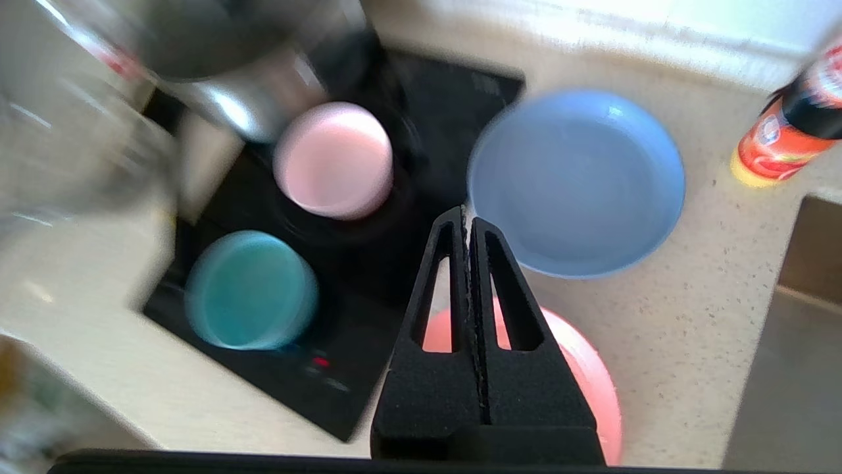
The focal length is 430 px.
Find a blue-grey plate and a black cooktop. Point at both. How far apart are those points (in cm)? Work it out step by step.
Blue-grey plate: at (577, 170), depth ≈ 45.3 cm
Black cooktop: at (434, 99), depth ≈ 51.3 cm
Offset across the image ≈ 17.7 cm
Depth offset = 51.3 − 45.3 = 6.0 cm
Total distance = √(offset across the image² + depth offset²) = √(17.7² + 6.0²) = 18.7 cm
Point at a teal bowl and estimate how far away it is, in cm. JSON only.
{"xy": [252, 287], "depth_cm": 46.4}
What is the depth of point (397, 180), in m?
0.49
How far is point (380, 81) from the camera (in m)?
0.54
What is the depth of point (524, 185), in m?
0.46
